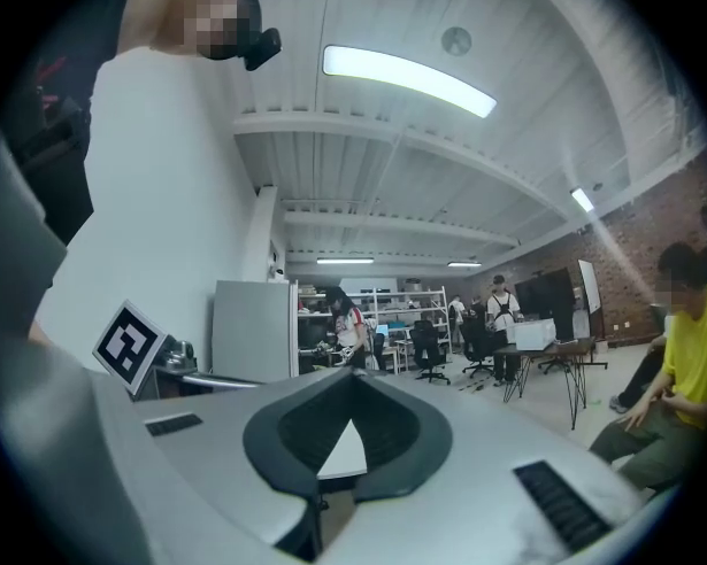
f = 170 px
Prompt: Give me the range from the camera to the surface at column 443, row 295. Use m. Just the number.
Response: 4.39

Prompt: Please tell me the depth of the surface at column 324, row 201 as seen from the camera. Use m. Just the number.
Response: 2.32

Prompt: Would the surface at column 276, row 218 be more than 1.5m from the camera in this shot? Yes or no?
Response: Yes

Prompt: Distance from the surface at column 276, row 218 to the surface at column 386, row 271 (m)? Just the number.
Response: 2.98

